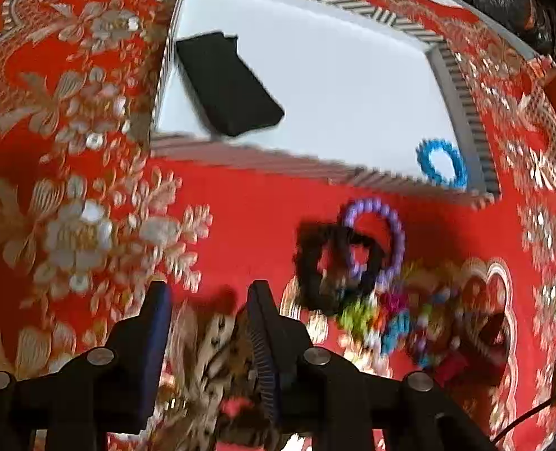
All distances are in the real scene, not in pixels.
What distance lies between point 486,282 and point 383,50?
28.0 centimetres

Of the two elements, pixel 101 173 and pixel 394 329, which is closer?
pixel 101 173

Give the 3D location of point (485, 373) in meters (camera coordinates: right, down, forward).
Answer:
(0.197, 0.136, 0.256)

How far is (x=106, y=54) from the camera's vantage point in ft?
0.803

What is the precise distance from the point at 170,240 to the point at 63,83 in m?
0.161

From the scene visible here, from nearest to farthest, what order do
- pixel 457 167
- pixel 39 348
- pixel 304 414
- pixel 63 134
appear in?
pixel 304 414
pixel 39 348
pixel 63 134
pixel 457 167

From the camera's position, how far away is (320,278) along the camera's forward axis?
9.24 inches

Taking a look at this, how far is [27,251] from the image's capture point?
181mm

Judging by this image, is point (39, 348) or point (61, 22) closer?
point (39, 348)

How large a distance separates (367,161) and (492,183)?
149 mm

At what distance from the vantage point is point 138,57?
254mm

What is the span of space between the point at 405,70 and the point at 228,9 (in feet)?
0.700

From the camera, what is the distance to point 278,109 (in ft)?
0.814

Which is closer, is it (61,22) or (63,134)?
(63,134)

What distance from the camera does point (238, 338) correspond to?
18.0 centimetres

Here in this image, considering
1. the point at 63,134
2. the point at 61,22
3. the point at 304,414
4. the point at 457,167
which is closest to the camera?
the point at 304,414

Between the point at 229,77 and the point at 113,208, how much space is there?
128 millimetres

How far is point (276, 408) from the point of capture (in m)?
0.073

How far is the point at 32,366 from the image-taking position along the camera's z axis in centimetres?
16.2

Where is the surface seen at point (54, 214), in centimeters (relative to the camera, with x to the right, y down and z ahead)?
(-14.7, -0.5, 19.5)

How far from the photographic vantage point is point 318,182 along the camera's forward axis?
26.9 centimetres

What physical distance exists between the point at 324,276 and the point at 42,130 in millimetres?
236

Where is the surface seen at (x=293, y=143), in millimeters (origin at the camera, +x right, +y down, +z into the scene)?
(13, -65, 272)
